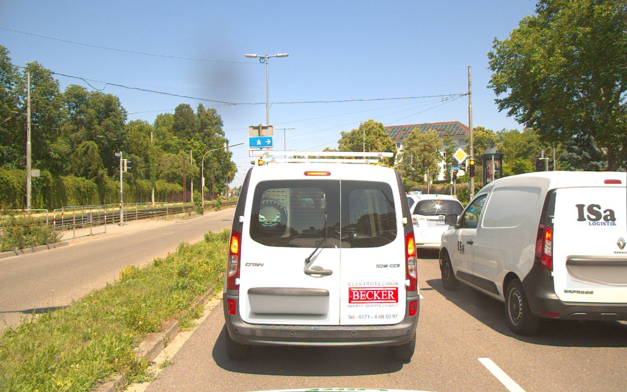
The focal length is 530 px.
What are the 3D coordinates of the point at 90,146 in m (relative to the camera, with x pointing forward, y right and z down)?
(56.85, -24.58, -4.76)

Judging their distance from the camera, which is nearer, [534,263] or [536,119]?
[534,263]

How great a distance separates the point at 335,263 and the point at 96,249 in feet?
42.7

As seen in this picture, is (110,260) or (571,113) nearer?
(110,260)

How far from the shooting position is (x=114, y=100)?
66.5 meters

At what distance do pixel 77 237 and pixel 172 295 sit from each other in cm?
1480

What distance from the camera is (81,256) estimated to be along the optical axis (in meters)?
13.6

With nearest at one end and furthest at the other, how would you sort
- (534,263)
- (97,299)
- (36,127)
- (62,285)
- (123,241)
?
(534,263) < (97,299) < (62,285) < (123,241) < (36,127)

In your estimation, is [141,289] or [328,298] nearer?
[328,298]

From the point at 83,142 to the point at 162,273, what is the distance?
63520 millimetres

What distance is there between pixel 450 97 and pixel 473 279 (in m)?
34.9

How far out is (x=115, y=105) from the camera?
2627 inches

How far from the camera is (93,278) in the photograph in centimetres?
978

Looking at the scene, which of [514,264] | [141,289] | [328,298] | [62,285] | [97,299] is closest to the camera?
[328,298]

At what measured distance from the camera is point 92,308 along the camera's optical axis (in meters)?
6.23

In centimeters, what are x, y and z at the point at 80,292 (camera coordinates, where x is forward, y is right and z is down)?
(832, -376, 150)

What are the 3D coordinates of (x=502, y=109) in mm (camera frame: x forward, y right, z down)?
(45939, 16033, -6884)

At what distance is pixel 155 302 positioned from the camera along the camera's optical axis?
6378 mm

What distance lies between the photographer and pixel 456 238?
8353mm

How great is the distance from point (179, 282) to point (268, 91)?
2246cm

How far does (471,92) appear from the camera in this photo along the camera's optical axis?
4068 cm

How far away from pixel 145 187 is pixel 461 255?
70742 millimetres

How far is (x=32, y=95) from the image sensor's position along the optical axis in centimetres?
4148
